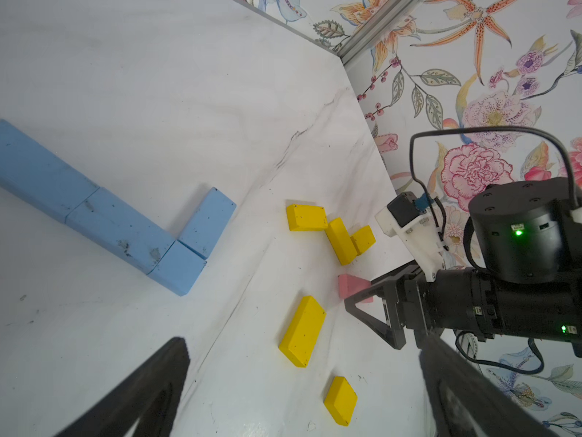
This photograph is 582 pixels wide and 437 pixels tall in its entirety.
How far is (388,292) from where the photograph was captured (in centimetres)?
24.6

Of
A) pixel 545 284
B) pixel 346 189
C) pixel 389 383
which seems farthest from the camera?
pixel 346 189

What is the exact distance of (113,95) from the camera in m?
0.221

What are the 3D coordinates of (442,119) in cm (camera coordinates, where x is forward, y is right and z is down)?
(54.9, 35.8, -21.8)

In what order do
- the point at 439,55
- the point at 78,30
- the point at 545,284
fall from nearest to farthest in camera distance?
the point at 545,284, the point at 78,30, the point at 439,55

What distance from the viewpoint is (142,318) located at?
0.186m

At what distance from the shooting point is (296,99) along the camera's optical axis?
414 millimetres

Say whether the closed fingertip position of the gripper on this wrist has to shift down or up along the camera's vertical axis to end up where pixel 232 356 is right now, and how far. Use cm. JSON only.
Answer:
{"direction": "down", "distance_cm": 6.3}

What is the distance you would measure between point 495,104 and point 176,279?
64.8 cm

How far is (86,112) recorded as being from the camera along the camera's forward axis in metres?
0.203

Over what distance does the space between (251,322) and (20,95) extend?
236 mm

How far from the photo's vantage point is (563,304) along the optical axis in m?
0.170

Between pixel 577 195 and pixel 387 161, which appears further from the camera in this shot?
pixel 387 161

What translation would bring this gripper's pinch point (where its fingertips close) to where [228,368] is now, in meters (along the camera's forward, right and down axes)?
(0.116, -0.058, 0.070)

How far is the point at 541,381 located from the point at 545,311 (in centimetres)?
56.0

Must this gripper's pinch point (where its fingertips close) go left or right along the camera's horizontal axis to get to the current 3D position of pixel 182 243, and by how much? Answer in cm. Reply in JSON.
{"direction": "left", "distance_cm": 9.4}

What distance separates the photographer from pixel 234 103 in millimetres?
314

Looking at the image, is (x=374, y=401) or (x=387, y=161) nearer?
(x=374, y=401)

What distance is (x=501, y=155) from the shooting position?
0.489m

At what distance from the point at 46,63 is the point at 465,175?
68.3 cm

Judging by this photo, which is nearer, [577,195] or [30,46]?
[577,195]

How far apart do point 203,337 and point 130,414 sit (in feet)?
0.481

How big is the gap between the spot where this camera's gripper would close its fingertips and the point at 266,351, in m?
0.161

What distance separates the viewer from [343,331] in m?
0.314

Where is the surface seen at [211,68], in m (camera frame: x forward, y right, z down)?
(0.307, -0.097, -0.174)

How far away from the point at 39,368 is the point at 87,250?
6.5 centimetres

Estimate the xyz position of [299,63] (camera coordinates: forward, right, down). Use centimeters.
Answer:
(46.3, 1.8, -27.8)
